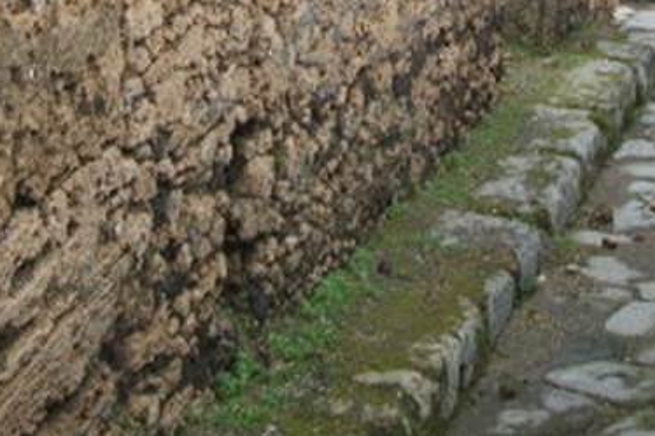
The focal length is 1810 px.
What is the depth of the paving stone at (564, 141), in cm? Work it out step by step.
Edges: (531, 120), (608, 153)
Actual size ~ 33.9 cm
Size in pixels = sqrt((608 - 531)**2 + (153 - 120)**2) = 84 px
Distance from the camera = focal length * actual size / size in pixels = 1810 * 33.9 / 84 = 730.5 cm
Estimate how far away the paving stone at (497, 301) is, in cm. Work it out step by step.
Edges: (500, 270), (491, 341)
Actual size ~ 22.1 cm
Size in pixels = sqrt((500 - 491)**2 + (341 - 270)**2) = 72 px
Distance from the camera = focal length * actual size / size in pixels = 1810 * 22.1 / 72 = 555.6 cm
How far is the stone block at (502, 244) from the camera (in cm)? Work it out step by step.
Edges: (441, 216), (540, 273)
Actual size ~ 37.4 cm
Size in pixels = sqrt((540 - 441)**2 + (273 - 216)**2) = 114 px
Distance from the camera = focal length * actual size / size in pixels = 1810 * 37.4 / 114 = 593.8 cm
